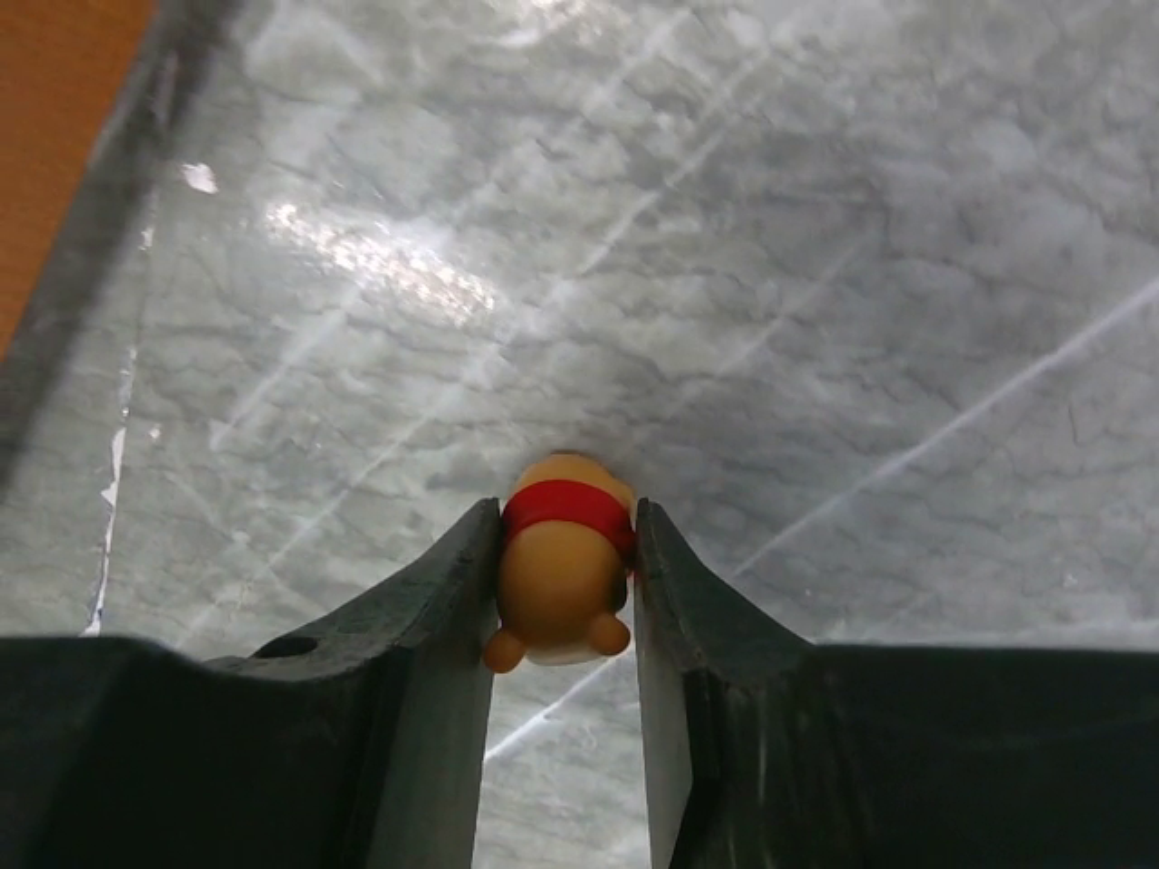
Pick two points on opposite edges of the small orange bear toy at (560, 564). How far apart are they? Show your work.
True span ~ 4.3 cm
Edges: (555, 663), (567, 453)
Span in the image = sqrt((567 - 555)**2 + (663 - 453)**2) = 210 px
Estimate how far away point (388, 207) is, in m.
0.138
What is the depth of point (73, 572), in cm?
18.6
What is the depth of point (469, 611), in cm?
9.5
